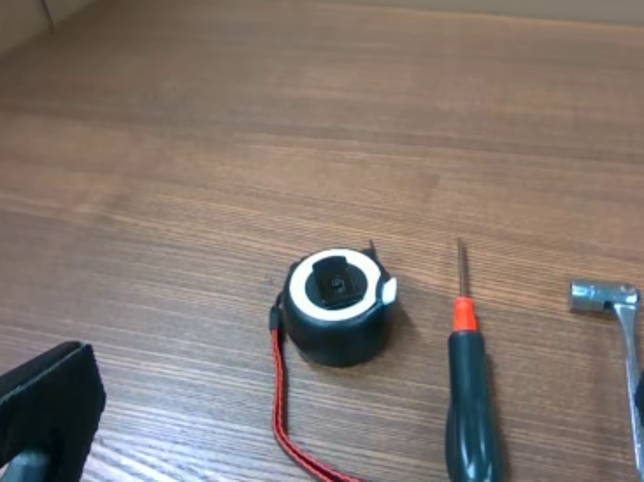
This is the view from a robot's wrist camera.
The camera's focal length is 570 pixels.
the screwdriver at pixel <465, 395> left or right of hand	right
the tape measure at pixel <336, 309> left-right relation to gripper	left
wrist image vertical delta from the gripper axis to the screwdriver at pixel <465, 395> (millimeters; positive means down)	121
sideways move to the wrench at pixel <629, 314> (millimeters; count right as positive)	127
